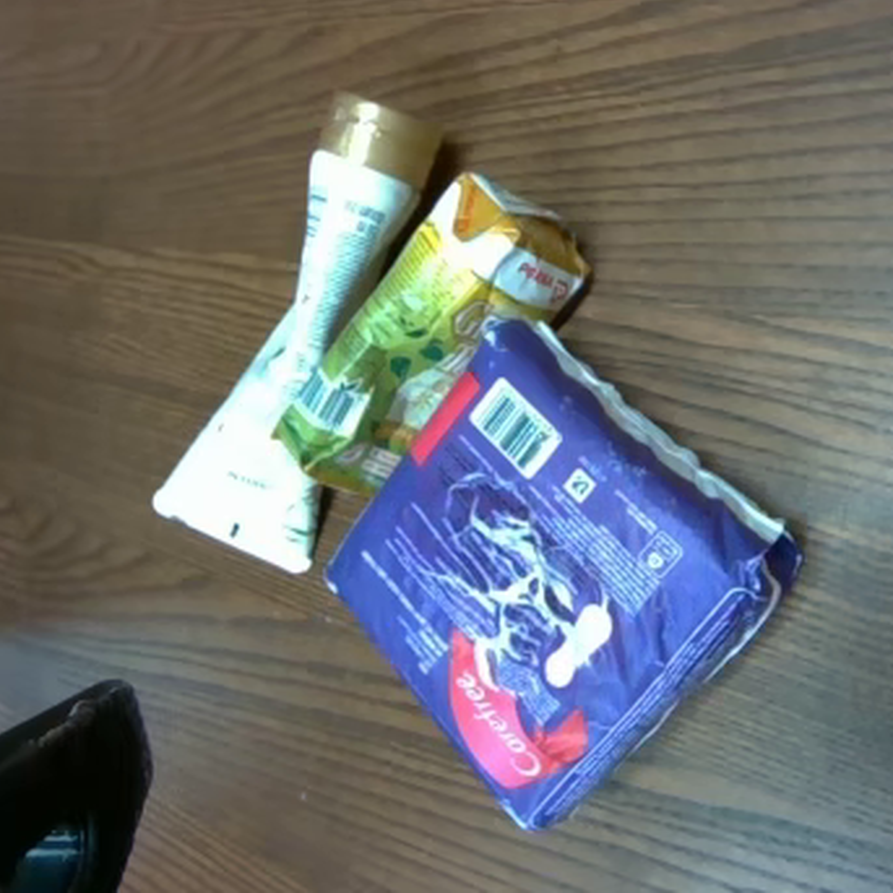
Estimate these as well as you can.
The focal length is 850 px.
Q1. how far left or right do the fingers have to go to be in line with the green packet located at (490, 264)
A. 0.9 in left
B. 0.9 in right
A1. A. 0.9 in left

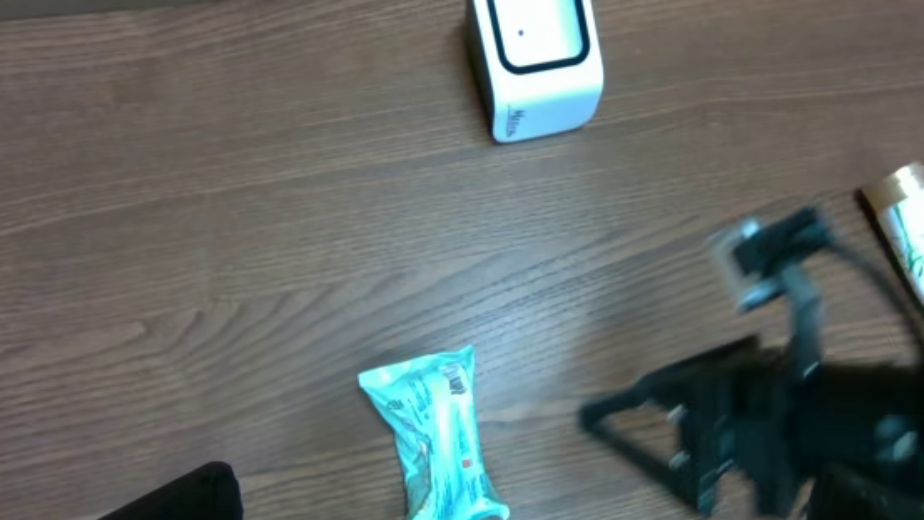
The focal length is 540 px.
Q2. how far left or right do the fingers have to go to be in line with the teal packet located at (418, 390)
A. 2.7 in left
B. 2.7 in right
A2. A. 2.7 in left

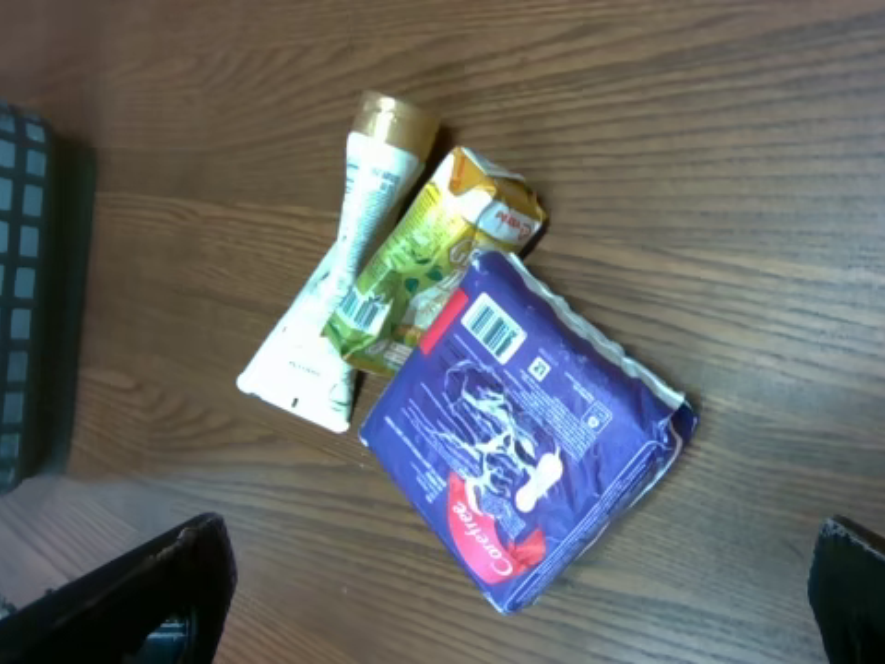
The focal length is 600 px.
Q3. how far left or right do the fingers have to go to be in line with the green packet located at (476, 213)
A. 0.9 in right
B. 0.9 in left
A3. B. 0.9 in left

